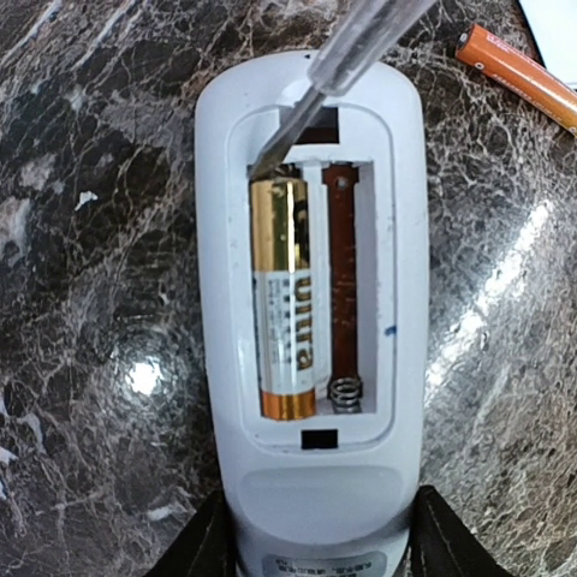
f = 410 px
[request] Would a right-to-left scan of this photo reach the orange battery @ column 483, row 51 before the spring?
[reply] yes
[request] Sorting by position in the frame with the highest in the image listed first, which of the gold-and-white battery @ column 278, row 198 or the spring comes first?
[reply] the gold-and-white battery
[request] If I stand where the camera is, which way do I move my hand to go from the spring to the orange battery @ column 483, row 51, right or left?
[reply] right
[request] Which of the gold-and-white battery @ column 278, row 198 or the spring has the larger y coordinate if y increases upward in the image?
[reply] the gold-and-white battery
